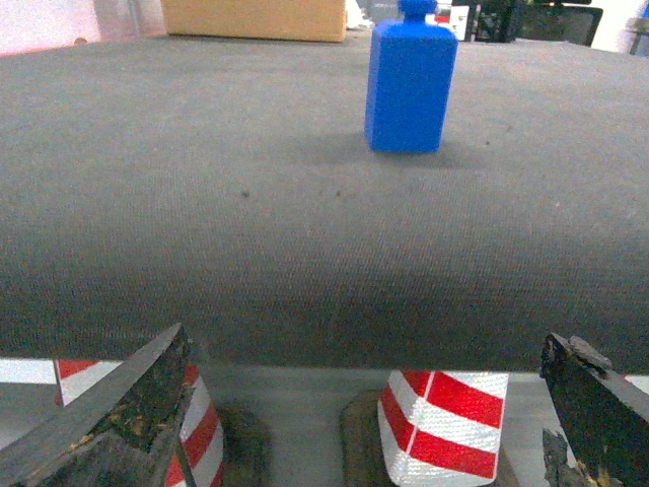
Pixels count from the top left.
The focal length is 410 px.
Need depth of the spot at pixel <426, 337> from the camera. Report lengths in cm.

Around 19.2 cm

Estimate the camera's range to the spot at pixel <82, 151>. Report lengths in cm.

Around 26.9 cm

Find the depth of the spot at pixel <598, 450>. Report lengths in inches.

Around 3.2 in

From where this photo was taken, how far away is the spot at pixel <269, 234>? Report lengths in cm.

Around 19.6 cm

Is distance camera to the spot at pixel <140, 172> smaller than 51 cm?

Yes

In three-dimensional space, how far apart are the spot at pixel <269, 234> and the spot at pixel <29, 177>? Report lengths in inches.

Around 5.9 in

